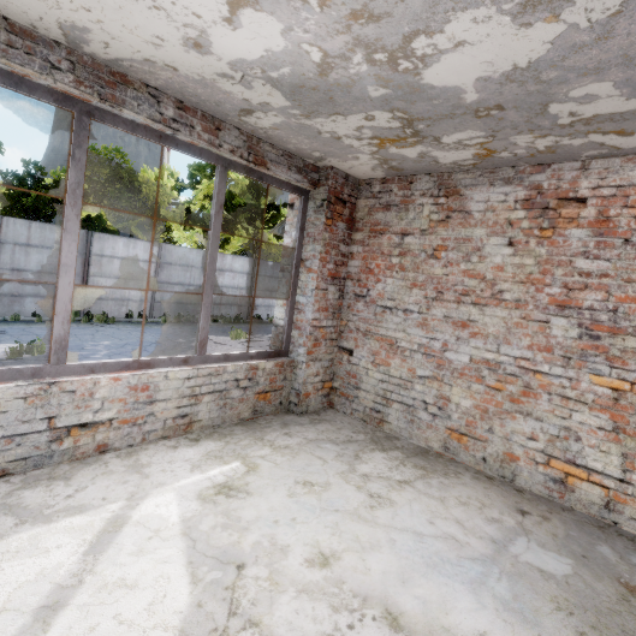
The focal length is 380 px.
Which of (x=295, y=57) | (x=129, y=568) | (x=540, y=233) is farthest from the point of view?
(x=540, y=233)

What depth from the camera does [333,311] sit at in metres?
5.22

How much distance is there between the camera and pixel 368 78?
2612mm

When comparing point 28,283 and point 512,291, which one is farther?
point 28,283

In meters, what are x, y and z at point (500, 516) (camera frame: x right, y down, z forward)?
(1.54, 1.66, 3.26)

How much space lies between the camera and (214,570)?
2.34 meters

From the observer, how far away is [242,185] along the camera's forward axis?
22717 mm

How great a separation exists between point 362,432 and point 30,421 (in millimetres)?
3273

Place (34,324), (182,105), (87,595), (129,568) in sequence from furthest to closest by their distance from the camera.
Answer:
1. (34,324)
2. (182,105)
3. (129,568)
4. (87,595)

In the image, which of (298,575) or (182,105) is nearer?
(298,575)

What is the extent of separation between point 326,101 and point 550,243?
249 cm

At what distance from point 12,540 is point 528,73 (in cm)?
420

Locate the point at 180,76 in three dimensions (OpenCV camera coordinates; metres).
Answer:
(-1.07, -1.90, 2.98)

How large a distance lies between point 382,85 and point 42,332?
1455 cm

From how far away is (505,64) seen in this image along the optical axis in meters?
2.22

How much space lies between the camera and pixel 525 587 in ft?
8.15

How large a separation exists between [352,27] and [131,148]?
91.8 metres

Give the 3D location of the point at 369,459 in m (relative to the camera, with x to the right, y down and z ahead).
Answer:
(0.54, 1.45, 4.02)

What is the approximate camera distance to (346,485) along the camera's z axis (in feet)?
11.4

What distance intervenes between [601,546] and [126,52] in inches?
203

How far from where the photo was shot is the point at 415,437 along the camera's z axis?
4584 millimetres

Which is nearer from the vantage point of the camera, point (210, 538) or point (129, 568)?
point (129, 568)

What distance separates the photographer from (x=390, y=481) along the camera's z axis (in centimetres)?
362
